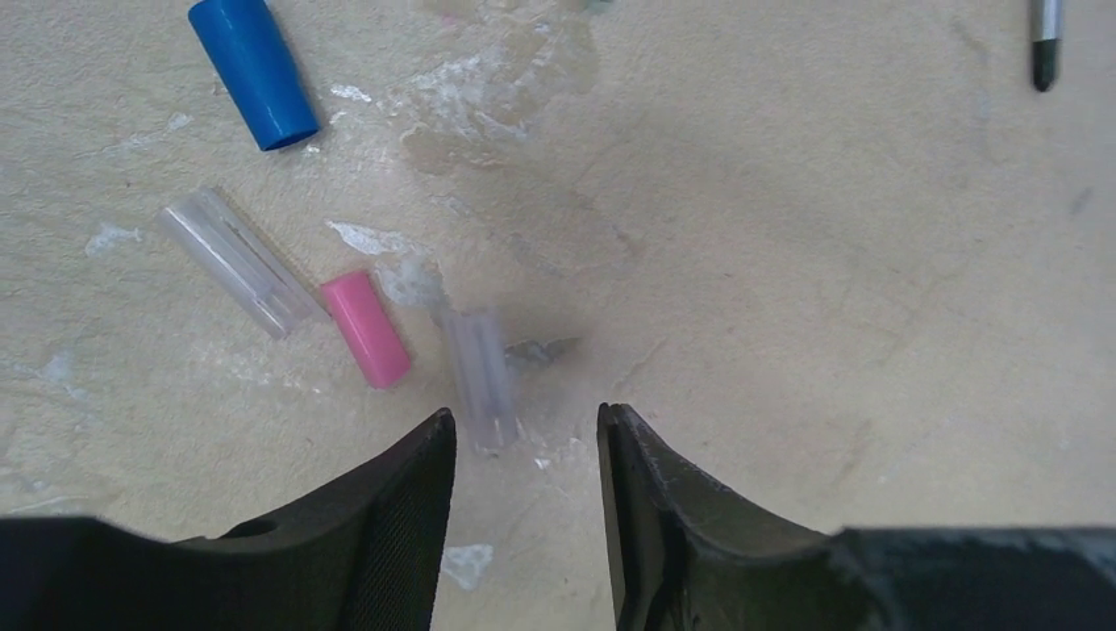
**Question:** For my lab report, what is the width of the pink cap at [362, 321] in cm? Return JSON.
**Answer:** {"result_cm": 1.2}

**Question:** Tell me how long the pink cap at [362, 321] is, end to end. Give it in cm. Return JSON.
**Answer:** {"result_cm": 3.2}

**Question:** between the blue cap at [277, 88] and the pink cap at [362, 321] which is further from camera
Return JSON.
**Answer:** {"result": "pink cap"}

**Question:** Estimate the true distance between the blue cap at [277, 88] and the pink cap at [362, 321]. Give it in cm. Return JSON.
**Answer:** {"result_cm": 5.8}

